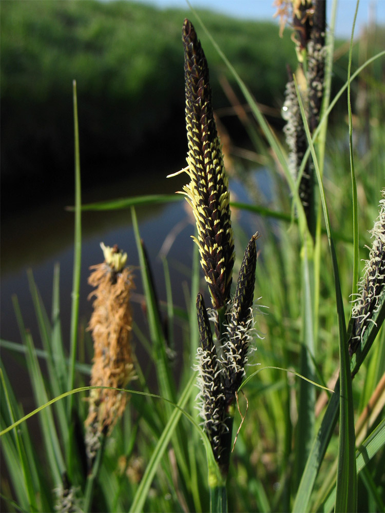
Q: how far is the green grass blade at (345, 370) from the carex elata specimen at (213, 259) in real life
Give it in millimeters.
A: 24 mm
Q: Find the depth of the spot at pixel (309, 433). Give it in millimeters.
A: 114 mm
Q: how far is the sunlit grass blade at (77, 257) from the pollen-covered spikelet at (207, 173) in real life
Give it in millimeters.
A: 54 mm
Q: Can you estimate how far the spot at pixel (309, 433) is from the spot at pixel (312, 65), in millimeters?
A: 73 mm
